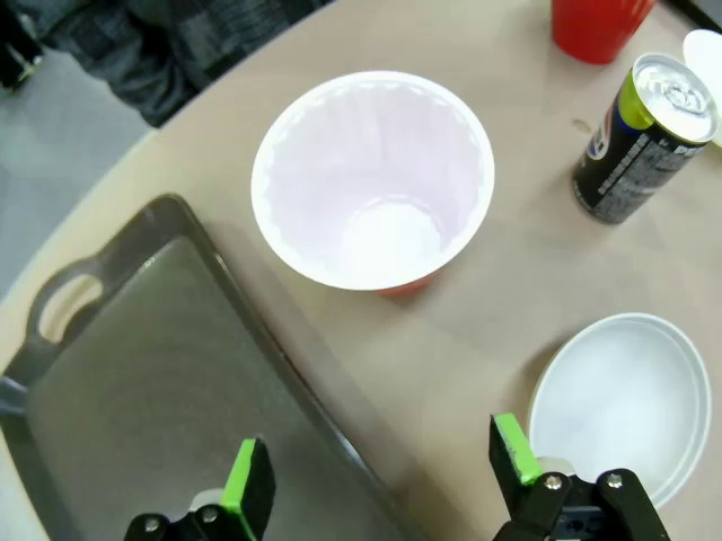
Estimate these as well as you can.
Depth reading at the table located at x=530, y=272 in inches?
=> 10 inches
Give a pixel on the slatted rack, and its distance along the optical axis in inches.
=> slatted rack not visible
